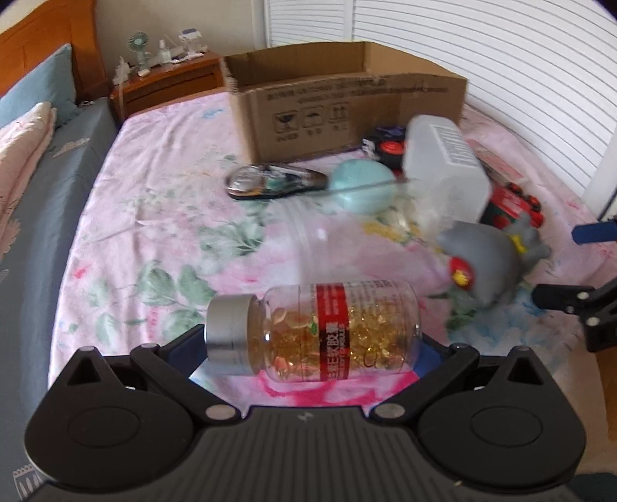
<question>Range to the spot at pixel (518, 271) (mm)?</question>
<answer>137</answer>
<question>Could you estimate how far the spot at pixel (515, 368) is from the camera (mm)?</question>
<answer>70</answer>
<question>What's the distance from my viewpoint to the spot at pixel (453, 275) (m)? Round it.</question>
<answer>0.15</answer>
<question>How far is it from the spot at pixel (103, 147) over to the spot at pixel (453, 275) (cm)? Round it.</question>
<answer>95</answer>
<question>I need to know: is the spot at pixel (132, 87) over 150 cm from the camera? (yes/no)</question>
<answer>No.</answer>
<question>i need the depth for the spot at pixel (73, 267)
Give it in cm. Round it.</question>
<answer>19</answer>
